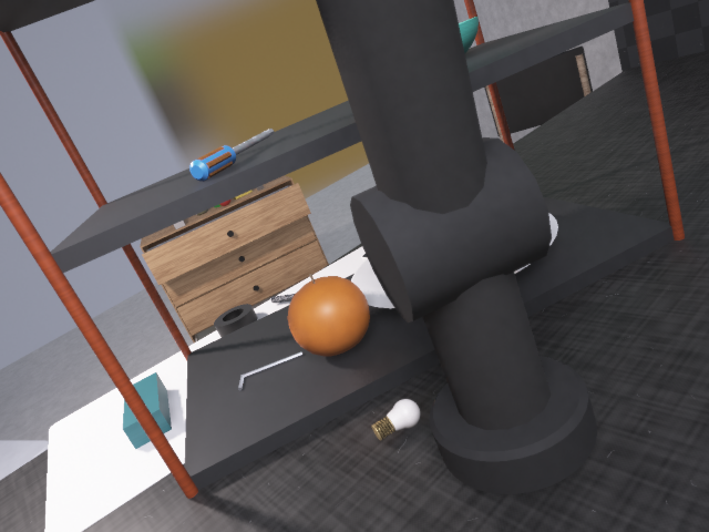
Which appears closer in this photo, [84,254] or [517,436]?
[517,436]

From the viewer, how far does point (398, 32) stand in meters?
0.239

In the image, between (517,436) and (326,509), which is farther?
(326,509)

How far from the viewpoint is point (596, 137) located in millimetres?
940

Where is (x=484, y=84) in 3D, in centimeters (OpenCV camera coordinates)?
(10.6, -14.8, 44.2)

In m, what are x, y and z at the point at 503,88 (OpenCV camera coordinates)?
(0.657, -0.784, 2.384)

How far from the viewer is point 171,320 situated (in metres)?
0.683

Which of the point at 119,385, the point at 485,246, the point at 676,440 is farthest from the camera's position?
the point at 119,385

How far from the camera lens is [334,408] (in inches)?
18.78

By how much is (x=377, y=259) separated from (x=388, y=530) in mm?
176

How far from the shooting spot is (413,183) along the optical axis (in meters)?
0.278

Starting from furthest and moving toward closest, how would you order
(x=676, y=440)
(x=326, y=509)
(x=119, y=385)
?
(x=119, y=385)
(x=326, y=509)
(x=676, y=440)

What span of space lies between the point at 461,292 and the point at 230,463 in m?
0.276

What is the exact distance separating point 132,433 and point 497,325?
0.419 meters

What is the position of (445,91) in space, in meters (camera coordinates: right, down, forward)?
(0.043, -0.083, 0.257)

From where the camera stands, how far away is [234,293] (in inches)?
97.32

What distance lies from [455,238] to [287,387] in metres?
0.302

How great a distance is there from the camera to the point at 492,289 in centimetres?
30.9

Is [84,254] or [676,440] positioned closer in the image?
[676,440]

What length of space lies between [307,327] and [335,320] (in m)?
0.028

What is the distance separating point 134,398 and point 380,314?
0.271 m

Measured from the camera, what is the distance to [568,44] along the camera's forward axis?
1.491 feet

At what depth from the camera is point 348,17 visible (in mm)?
241
